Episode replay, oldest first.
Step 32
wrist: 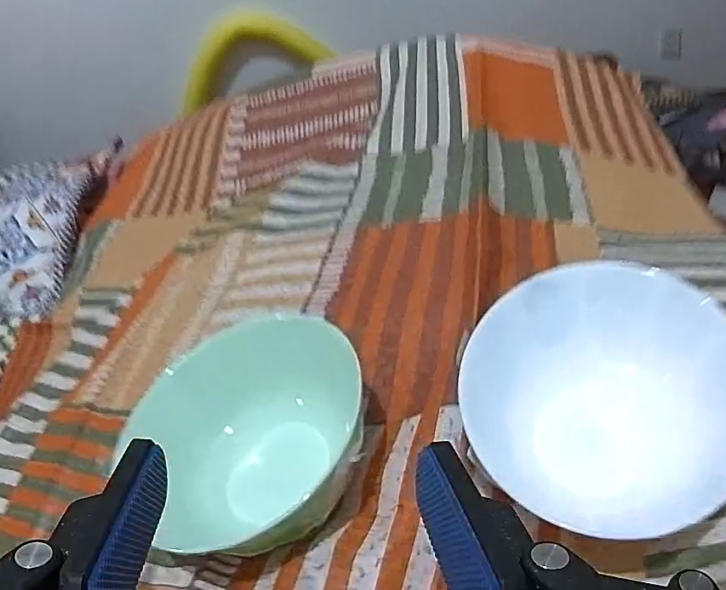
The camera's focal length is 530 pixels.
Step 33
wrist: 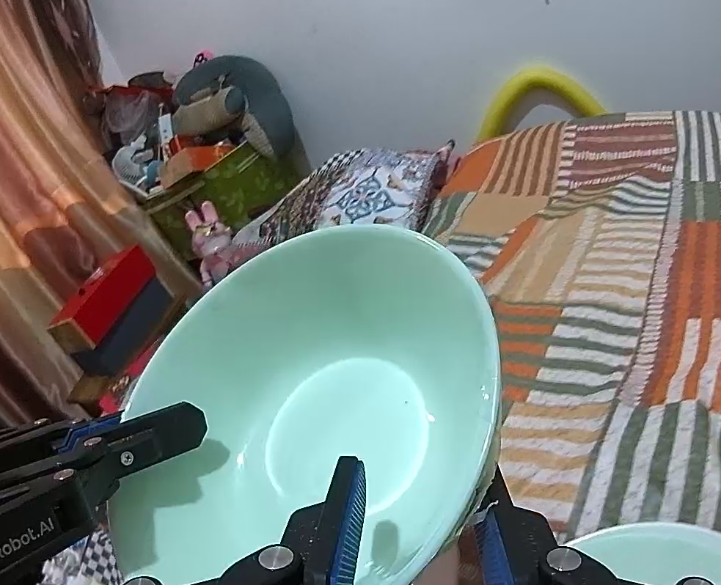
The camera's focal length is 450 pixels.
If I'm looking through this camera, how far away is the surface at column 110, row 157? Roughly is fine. approx. 1680 mm
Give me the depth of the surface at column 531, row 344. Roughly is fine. approx. 373 mm
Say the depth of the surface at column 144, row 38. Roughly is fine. approx. 1609 mm
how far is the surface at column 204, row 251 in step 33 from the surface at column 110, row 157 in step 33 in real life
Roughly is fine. approx. 1103 mm
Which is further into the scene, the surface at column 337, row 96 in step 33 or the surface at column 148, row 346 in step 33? the surface at column 337, row 96 in step 33
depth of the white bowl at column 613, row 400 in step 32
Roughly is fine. approx. 246 mm
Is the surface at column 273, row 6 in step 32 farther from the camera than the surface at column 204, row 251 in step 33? yep
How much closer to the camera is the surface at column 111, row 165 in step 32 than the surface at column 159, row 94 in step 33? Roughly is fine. 874 mm
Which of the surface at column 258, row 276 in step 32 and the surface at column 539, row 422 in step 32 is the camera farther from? the surface at column 258, row 276 in step 32
